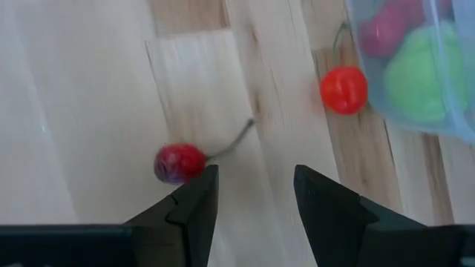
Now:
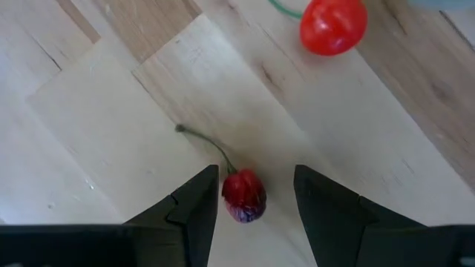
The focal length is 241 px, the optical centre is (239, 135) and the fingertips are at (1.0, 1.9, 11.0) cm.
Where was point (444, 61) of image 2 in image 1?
[374, 158]
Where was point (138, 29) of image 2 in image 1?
[169, 5]
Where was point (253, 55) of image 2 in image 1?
[253, 83]
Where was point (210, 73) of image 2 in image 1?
[213, 79]
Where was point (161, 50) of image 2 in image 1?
[181, 37]
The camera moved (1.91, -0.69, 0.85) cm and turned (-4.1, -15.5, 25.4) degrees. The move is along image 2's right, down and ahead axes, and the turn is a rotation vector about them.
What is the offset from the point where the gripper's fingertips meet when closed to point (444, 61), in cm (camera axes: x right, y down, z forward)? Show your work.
In image 1: (374, 158)
Lens distortion: small
Without the rotation = (374, 158) rotated by (4.1, 15.5, -25.4) degrees = (468, 54)
Disparity in x = 468 - 444 = 24 px
Pixels from centre = 468 - 239 = 229 px
Depth = (focal length · move right - pixels from centre · move ahead) / disparity = (241 · 1.91 - 229 · 0.85) / 24 = (460.31 - 194.65) / 24 = 265.66 / 24 = 11.1 cm
Right of the camera = (x - centre x) · depth / focal length = (444 - 239) · 11.1 / 241 = 9.4 cm
Down from the camera = (y - centre y) · depth / focal length = (61 - 135) · 11.1 / 241 = -3.4 cm
Offset = (right, down, depth) - fingertips = (9.4, -3.4, 11.1) - (1.0, 1.9, 11.0) = (8.4, -5.3, 0.1) cm
Between the fingers? no
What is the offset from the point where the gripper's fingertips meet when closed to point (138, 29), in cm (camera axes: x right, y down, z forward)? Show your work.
In image 1: (169, 5)
Lens distortion: small
Without the rotation = (169, 5) rotated by (4.1, 15.5, -25.4) degrees = (183, 20)
Disparity in x = 183 - 138 = 45 px
Pixels from centre = 183 - 239 = -56 px
Depth = (focal length · move right - pixels from centre · move ahead) / disparity = (241 · 1.91 - (-56) · 0.85) / 45 = (460.31 - (-47.6)) / 45 = 507.91 / 45 = 11.3 cm
Right of the camera = (x - centre x) · depth / focal length = (138 - 239) · 11.3 / 241 = -4.7 cm
Down from the camera = (y - centre y) · depth / focal length = (29 - 135) · 11.3 / 241 = -5.0 cm
Offset = (right, down, depth) - fingertips = (-4.7, -5.0, 11.3) - (1.0, 1.9, 11.0) = (-5.7, -6.9, 0.3) cm
Between the fingers? no
